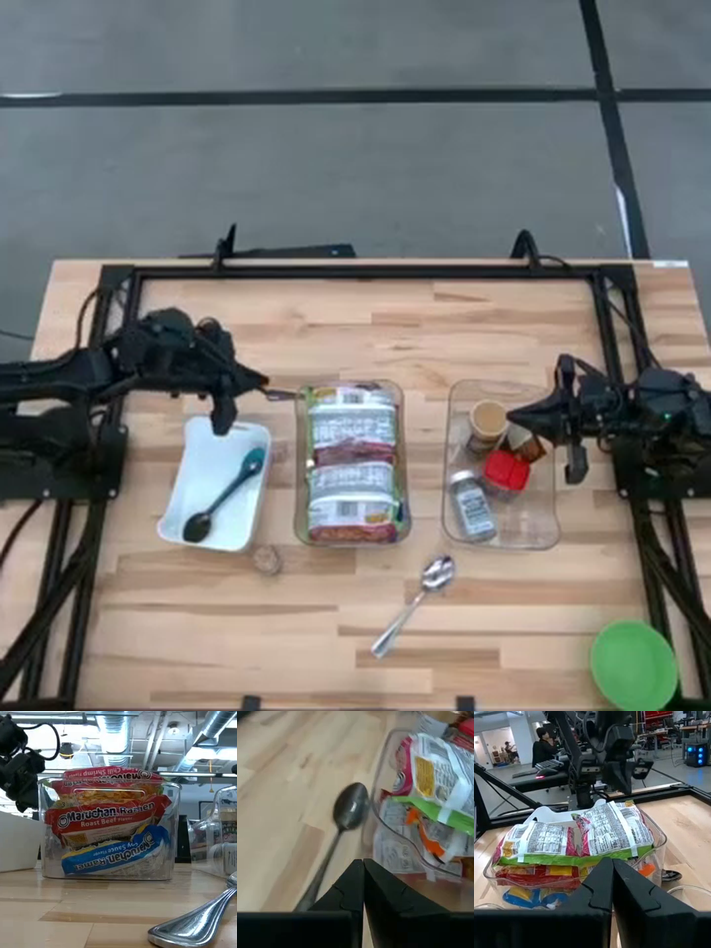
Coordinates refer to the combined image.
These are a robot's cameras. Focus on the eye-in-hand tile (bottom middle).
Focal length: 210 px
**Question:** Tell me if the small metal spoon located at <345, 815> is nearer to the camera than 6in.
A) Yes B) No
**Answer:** B)

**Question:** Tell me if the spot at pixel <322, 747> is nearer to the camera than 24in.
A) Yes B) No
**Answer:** A)

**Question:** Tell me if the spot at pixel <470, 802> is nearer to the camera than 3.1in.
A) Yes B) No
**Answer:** B)

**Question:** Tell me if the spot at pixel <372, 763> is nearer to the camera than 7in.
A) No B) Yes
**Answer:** A)

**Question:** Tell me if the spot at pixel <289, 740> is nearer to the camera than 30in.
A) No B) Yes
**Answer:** B)

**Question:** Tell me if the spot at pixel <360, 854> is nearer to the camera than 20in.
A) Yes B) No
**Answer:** A)

